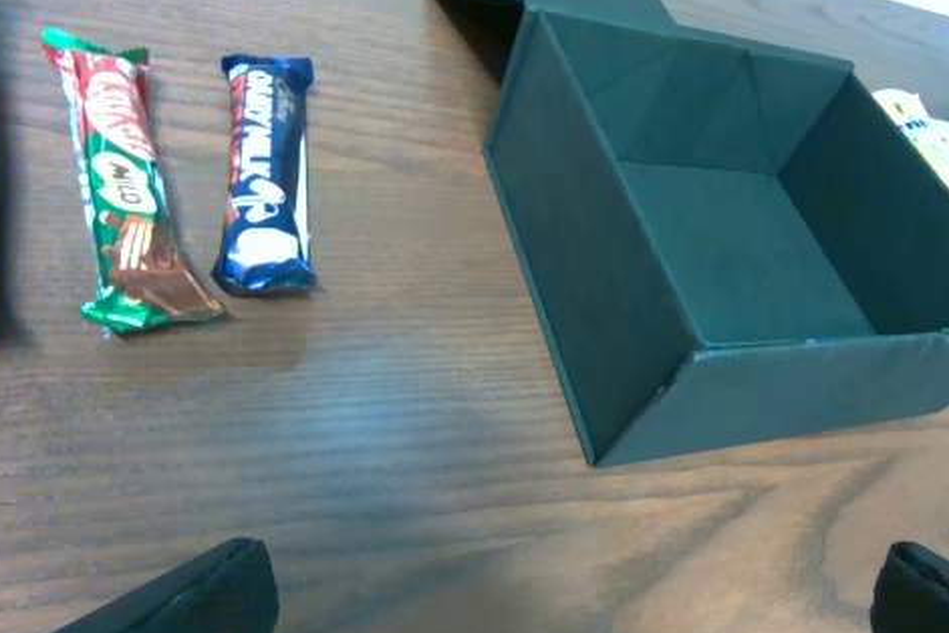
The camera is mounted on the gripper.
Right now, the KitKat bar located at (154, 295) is 17.8 centimeters from the gripper tips.
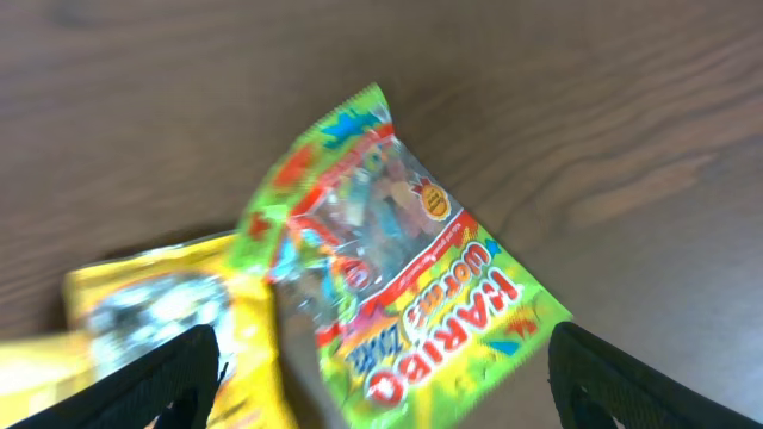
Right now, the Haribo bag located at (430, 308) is 13.3 centimeters from the gripper tips.
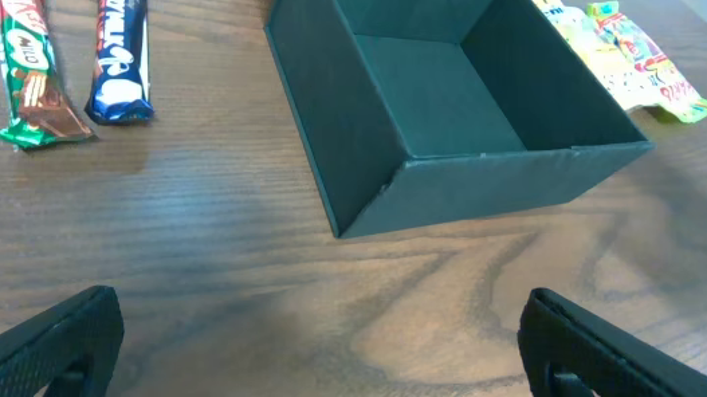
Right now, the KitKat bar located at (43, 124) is 17.7 centimeters from the gripper tips.
